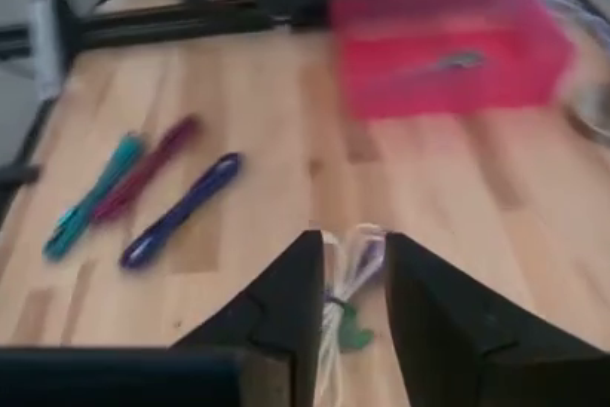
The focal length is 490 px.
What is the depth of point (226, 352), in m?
0.04
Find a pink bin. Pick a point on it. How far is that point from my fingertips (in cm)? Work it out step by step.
Where the fingertips would meet: at (356, 253), depth ≈ 10.9 cm
Pink bin: at (451, 48), depth ≈ 62.9 cm
Forward = object depth − fingertip depth = 62.9 − 10.9 = 52.0 cm
Right of the fingertips ≈ 17.5 cm
Down from the fingertips ≈ -17.7 cm
Total distance = √(forward² + right² + down²) = √(52.0² + 17.5² + (-17.7)²) = 57.7 cm
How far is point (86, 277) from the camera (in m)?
0.43
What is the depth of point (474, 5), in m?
0.65
